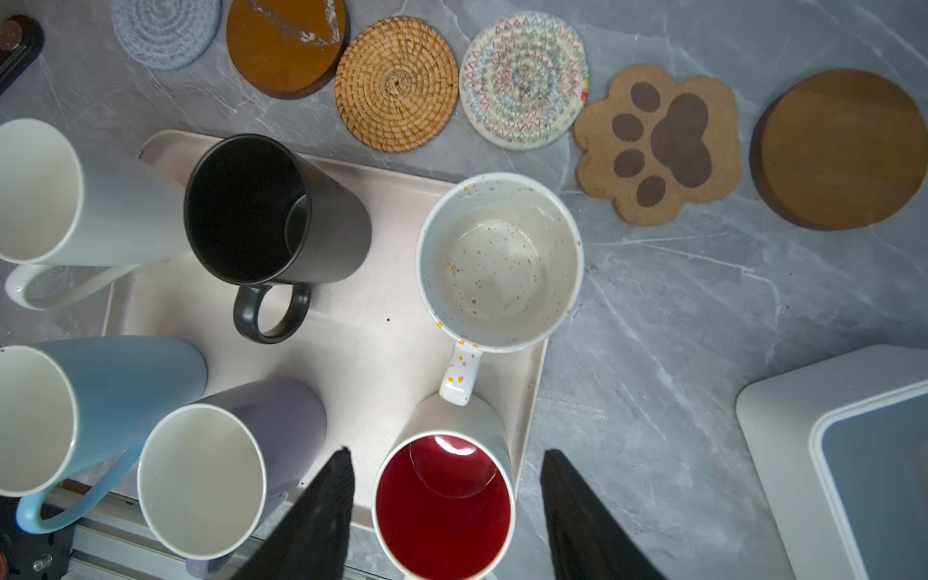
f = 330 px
**Question:** Is the rattan near column 398, row 67 small enough across to fit a 3 inches opening?
**Answer:** No

**Question:** How far is the matte black cup from me, looking through this camera? A rough figure will do.
**Answer:** About 10 inches

**Question:** How far is the grey-blue coaster from me, looking through this camera? A rough figure will do.
**Answer:** About 12 inches

